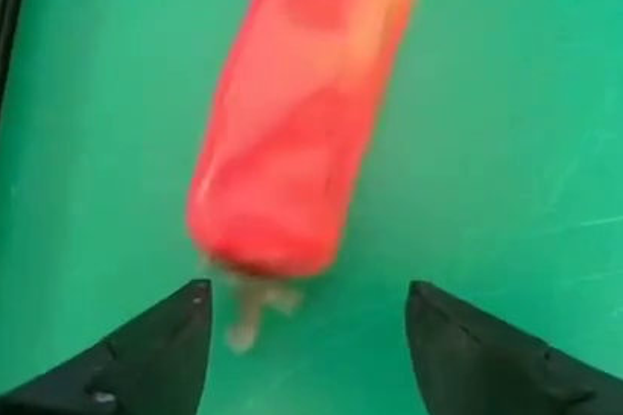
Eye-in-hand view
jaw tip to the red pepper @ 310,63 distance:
5.0 centimeters
